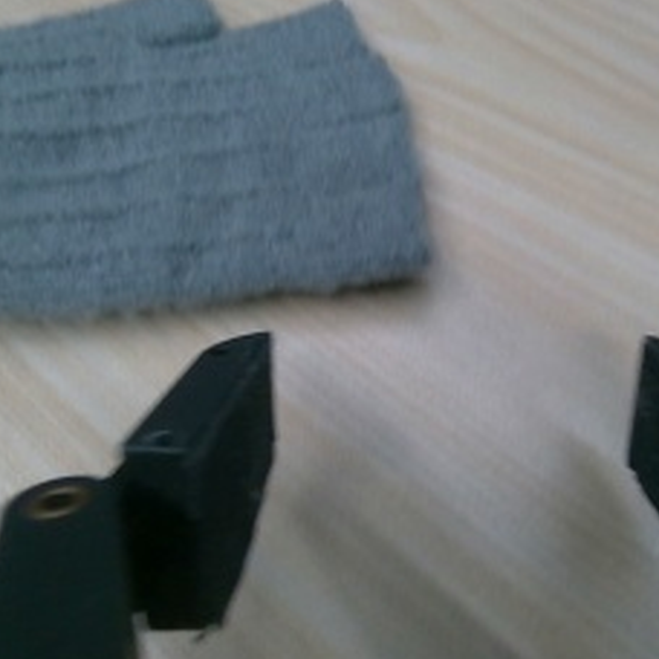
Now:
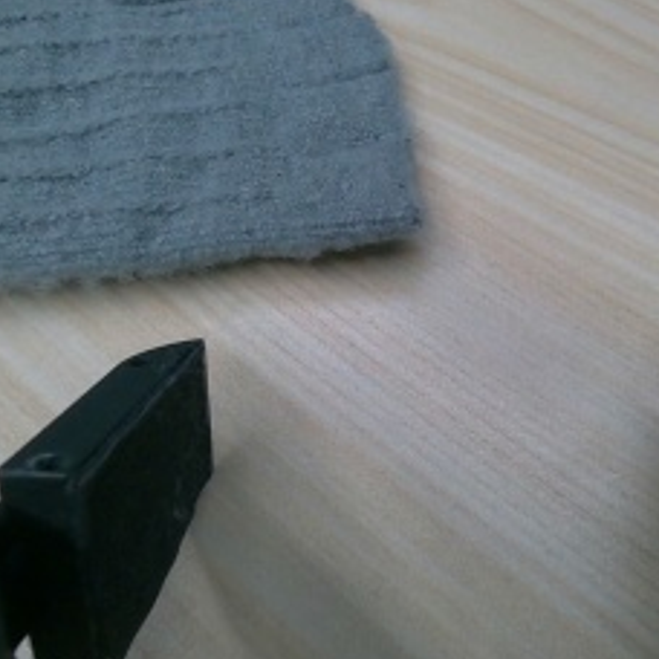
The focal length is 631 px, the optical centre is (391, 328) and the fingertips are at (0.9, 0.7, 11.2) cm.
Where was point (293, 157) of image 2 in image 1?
[312, 196]
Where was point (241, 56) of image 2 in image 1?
[263, 98]
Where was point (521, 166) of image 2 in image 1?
[522, 203]
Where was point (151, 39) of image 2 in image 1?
[180, 82]
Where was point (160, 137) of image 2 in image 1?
[190, 177]
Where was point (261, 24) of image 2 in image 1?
[281, 66]
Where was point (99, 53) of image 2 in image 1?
[133, 96]
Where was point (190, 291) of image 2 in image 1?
[219, 320]
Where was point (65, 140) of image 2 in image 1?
[103, 180]
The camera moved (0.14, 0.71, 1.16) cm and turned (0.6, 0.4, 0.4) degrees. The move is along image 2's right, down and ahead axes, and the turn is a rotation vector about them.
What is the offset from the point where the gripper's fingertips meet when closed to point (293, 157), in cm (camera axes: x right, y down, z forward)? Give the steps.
Same point in image 1: (312, 196)
Lens distortion: small
With the camera's turn undone = (312, 196) rotated by (-0.6, -0.4, -0.4) degrees = (307, 203)
Disparity in y = 203 − 157 = 46 px
Pixels from centre = 203 − 328 = -125 px
Depth = (focal length × move down − pixels from centre × move ahead) / disparity = (631 × 0.71 − (-125) × 1.16) / 46 = (448.01 − (-145)) / 46 = 593.01 / 46 = 12.9 cm
Right of the camera = (x − centre x) × depth / focal length = (293 − 391) × 12.9 / 631 = -2.0 cm
Down from the camera = (y − centre y) × depth / focal length = (157 − 328) × 12.9 / 631 = -3.5 cm
Offset = (right, down, depth) − fingertips = (-2.0, -3.5, 12.9) − (0.9, 0.7, 11.2) = (-2.9, -4.2, 1.7) cm
Between the fingers? no
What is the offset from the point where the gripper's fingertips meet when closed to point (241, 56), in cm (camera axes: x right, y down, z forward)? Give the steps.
Same point in image 1: (263, 98)
Lens distortion: small
With the camera's turn undone = (263, 98) rotated by (-0.6, -0.4, -0.4) degrees = (257, 106)
Disparity in y = 106 − 56 = 50 px
Pixels from centre = 106 − 328 = -222 px
Depth = (focal length × move down − pixels from centre × move ahead) / disparity = (631 × 0.71 − (-222) × 1.16) / 50 = (448.01 − (-257.52)) / 50 = 705.53 / 50 = 14.1 cm
Right of the camera = (x − centre x) × depth / focal length = (241 − 391) × 14.1 / 631 = -3.4 cm
Down from the camera = (y − centre y) × depth / focal length = (56 − 328) × 14.1 / 631 = -6.1 cm
Offset = (right, down, depth) − fingertips = (-3.4, -6.1, 14.1) − (0.9, 0.7, 11.2) = (-4.3, -6.8, 2.9) cm
Between the fingers? no
